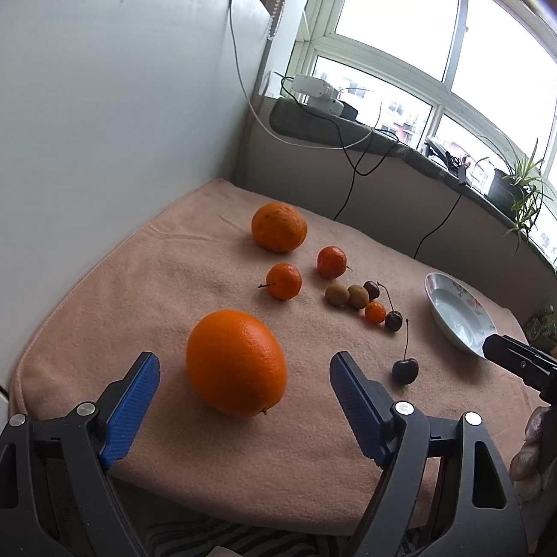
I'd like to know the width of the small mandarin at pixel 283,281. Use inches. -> about 1.5 in
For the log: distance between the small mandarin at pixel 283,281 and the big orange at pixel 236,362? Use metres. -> about 0.131 m
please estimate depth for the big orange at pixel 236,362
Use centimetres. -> about 14.4 cm
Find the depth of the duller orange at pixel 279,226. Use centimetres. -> about 31.2 cm
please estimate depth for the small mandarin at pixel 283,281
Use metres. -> about 0.258 m
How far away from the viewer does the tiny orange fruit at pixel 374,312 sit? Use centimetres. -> about 27.2 cm
